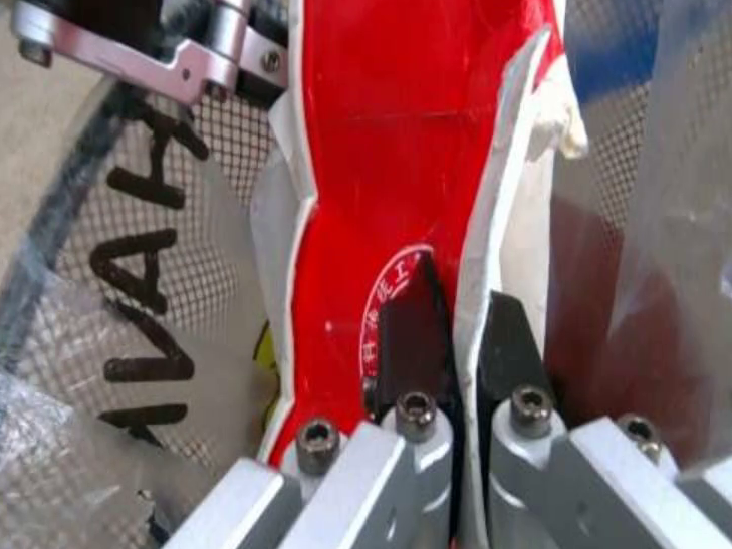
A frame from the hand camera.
Q: Would you say the wrapper at pixel (407, 88) lies more than 2 inches from where the camera is? (Y/N)
A: Y
Q: Could you work out the distance between the wrapper at pixel (407, 88) and the spot at pixel (307, 287)? No need to be exact. Answer in a sentence.
A: The vector from the wrapper at pixel (407, 88) to the spot at pixel (307, 287) has a length of 2 inches.
Q: Estimate the distance that separates the spot at pixel (350, 248) and the spot at pixel (467, 37). No need to be exact. Answer in a sentence.
A: A straight line from the spot at pixel (350, 248) to the spot at pixel (467, 37) would be 2 inches long.
Q: How far off is the spot at pixel (350, 248) from whoever took this picture? No need to be exact. Tell me briefly.
A: The depth of the spot at pixel (350, 248) is 6 inches.
Q: From this vantage point, how far off is the spot at pixel (467, 37)? No need to be exact. Answer in a sentence.
A: The camera is separated from the spot at pixel (467, 37) by 5 inches.
Q: How far do you reckon the spot at pixel (409, 300) is from the spot at pixel (350, 288)? No need to be exact. Answer in a sentence.
A: Taking depth into account, the spot at pixel (409, 300) and the spot at pixel (350, 288) are 1 inch apart.
